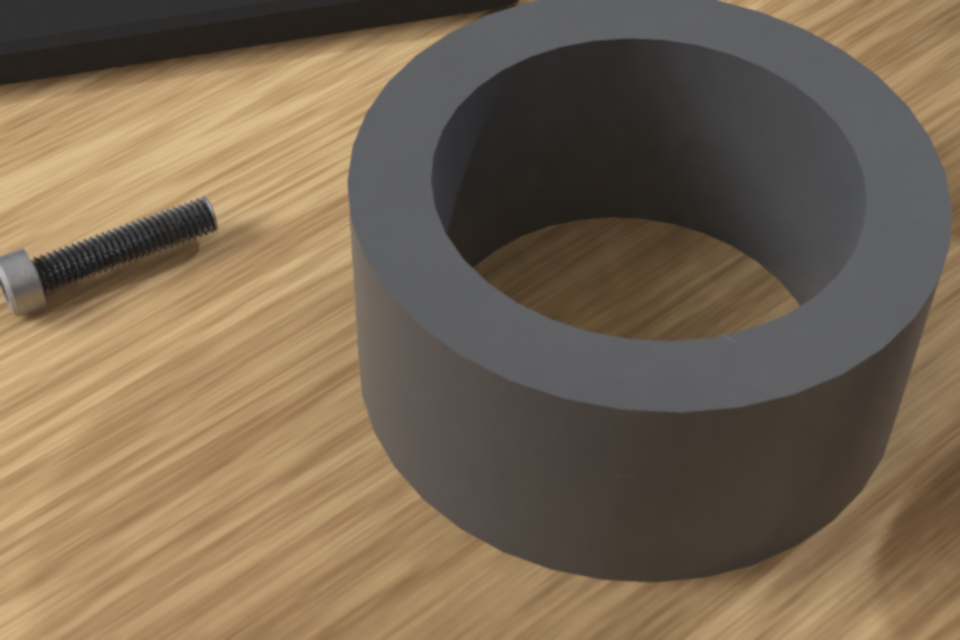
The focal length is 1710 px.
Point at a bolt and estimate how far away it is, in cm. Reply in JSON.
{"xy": [99, 253], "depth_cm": 34.0}
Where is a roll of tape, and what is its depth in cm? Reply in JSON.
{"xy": [618, 412], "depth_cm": 26.6}
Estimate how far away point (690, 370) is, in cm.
27.1
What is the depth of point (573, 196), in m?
0.354
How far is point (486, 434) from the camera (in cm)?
28.3
